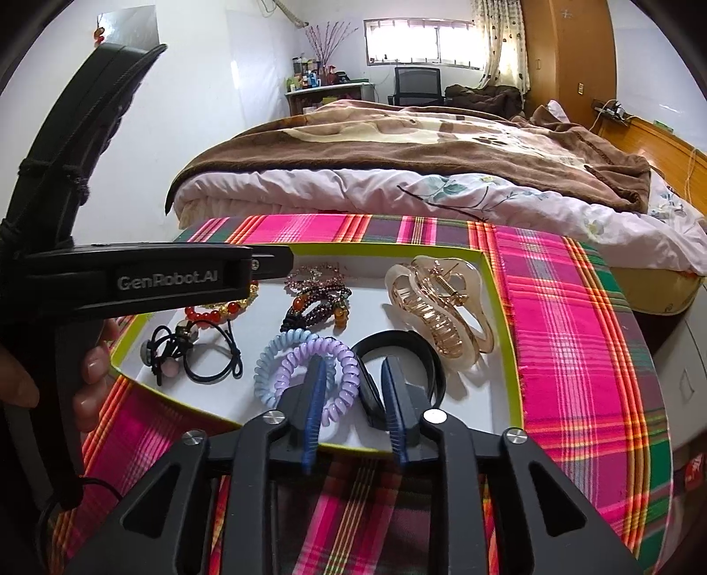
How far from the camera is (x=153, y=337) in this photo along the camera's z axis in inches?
6.37

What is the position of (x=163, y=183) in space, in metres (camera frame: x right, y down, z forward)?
(-1.018, -0.613, 1.123)

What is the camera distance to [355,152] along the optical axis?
2.106 feet

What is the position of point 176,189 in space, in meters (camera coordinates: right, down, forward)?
(-0.546, -0.333, 0.672)

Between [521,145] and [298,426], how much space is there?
3.924ft

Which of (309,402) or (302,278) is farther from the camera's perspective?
(302,278)

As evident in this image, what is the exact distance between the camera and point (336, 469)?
4.99 inches

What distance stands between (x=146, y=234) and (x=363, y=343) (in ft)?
4.78

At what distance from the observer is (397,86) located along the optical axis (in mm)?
1942

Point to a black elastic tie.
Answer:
(208,354)

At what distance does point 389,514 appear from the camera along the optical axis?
0.10 meters

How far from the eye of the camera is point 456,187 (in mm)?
495

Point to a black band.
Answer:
(398, 350)

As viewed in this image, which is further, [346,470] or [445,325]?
[445,325]

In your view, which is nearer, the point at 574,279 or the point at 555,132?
the point at 574,279

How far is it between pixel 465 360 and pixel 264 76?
98.03 inches

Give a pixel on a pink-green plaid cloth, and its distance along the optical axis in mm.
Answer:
[575,354], 152 mm

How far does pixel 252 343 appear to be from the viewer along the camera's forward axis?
192mm

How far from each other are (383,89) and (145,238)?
2.38 meters

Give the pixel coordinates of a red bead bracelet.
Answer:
[208,315]

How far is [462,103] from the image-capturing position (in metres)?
1.67
